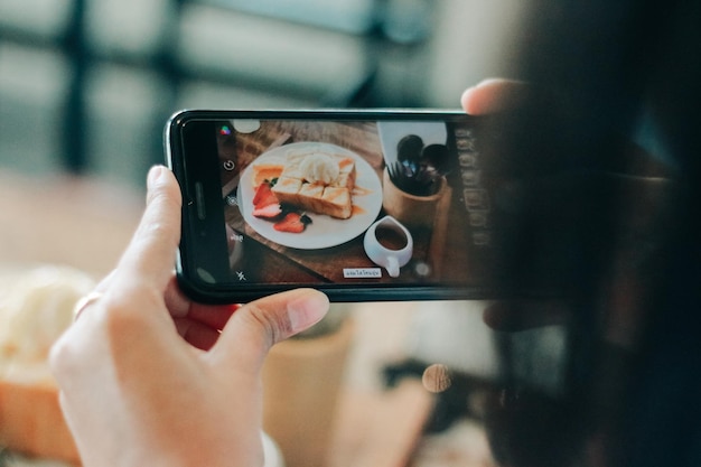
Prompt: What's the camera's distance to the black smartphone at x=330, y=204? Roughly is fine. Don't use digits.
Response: forty centimetres

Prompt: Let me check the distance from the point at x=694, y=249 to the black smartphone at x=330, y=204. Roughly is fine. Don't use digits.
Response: fifteen centimetres

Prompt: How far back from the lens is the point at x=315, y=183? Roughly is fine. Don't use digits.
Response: forty centimetres

